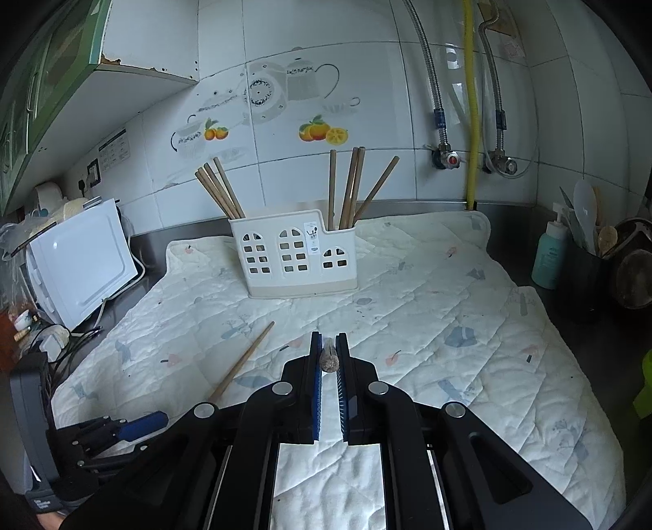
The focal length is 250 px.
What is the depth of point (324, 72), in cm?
38.4
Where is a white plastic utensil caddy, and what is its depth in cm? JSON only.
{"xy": [288, 255], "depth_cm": 38.1}
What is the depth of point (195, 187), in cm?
53.3
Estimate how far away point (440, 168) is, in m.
0.445
